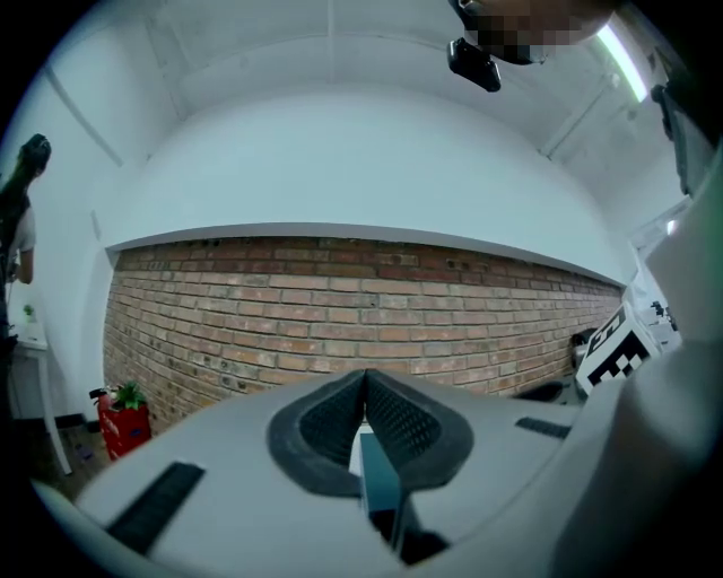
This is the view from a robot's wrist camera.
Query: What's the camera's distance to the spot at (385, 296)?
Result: approx. 621 millimeters
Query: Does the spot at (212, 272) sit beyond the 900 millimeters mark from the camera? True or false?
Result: false
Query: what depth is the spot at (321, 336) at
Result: approx. 568 millimeters
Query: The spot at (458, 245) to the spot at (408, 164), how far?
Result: approx. 407 millimeters
